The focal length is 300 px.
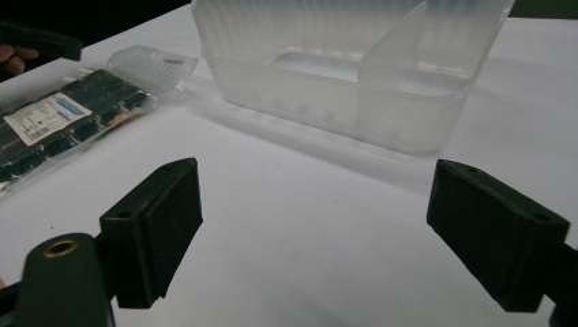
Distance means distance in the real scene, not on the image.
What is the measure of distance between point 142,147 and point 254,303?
0.18 meters

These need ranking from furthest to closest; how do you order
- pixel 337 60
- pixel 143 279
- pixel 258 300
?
pixel 337 60 → pixel 258 300 → pixel 143 279

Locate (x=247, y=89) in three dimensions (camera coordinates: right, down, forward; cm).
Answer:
(-3.8, -6.8, 27.2)

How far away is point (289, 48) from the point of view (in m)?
0.37

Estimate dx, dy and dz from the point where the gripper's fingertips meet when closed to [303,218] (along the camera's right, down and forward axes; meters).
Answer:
(0.001, 0.029, 0.076)

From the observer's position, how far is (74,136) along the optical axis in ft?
0.89

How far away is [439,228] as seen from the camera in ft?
0.31

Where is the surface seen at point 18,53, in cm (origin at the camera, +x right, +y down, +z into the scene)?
(-30.1, -12.2, 32.9)

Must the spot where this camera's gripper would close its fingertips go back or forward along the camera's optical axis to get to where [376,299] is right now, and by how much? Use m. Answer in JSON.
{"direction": "forward", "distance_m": 0.035}

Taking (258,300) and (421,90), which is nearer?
(258,300)

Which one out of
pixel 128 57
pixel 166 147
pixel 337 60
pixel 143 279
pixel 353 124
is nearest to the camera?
pixel 143 279

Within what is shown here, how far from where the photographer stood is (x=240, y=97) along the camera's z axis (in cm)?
28.7

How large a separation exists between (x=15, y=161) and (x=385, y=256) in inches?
11.97

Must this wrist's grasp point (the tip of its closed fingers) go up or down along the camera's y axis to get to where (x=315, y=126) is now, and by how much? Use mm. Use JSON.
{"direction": "up", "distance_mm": 38}

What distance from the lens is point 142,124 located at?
296mm

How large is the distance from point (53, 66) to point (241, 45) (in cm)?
35.0

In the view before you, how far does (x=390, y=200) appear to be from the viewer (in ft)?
0.62

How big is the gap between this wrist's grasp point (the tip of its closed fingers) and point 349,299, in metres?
0.07

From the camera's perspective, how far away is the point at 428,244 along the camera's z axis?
0.539 ft

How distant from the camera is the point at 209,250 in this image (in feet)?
0.59

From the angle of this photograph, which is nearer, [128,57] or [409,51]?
[409,51]

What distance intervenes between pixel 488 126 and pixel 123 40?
0.56 m

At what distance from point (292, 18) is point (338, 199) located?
248mm

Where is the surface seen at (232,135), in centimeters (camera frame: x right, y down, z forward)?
(-4.9, -2.4, 26.2)

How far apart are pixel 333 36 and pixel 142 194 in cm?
31.5

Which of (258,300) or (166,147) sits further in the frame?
(166,147)

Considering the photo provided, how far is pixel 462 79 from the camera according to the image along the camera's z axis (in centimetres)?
28.1
